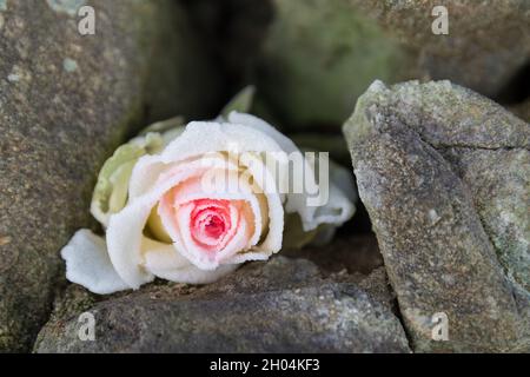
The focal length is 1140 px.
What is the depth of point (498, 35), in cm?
35.2
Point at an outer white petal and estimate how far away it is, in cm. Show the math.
Position in the image: (198, 149)
Endpoints: (133, 171), (260, 131)
Span in pixels = √((260 - 133)² + (171 - 131)²) = 133 px
Actual span ≈ 3.6 cm
Depth = focal length · actual span / span in pixels = 1140 · 3.6 / 133 = 30.9 cm
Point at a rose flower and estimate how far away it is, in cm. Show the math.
Position in the image: (201, 204)
Endpoints: (65, 246), (348, 173)
Span in pixels = √((348 - 65)² + (246 - 173)²) = 292 px
Actual span ≈ 7.9 cm
Depth = focal length · actual span / span in pixels = 1140 · 7.9 / 292 = 30.8 cm
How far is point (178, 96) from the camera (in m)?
0.395
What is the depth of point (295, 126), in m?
0.411
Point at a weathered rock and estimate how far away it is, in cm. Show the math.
Position in the image: (240, 317)
Endpoints: (39, 335), (389, 310)
Span in pixels = √((389 - 39)² + (335 - 310)²) = 351 px
Actual span ≈ 9.1 cm
Depth = focal length · actual span / span in pixels = 1140 · 9.1 / 351 = 29.6 cm
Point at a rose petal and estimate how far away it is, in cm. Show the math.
Position in the image: (300, 202)
Endpoints: (236, 112), (345, 220)
Span in pixels = √((345 - 236)² + (220 - 112)²) = 153 px
Actual span ≈ 4.5 cm
Depth = focal length · actual span / span in pixels = 1140 · 4.5 / 153 = 33.5 cm
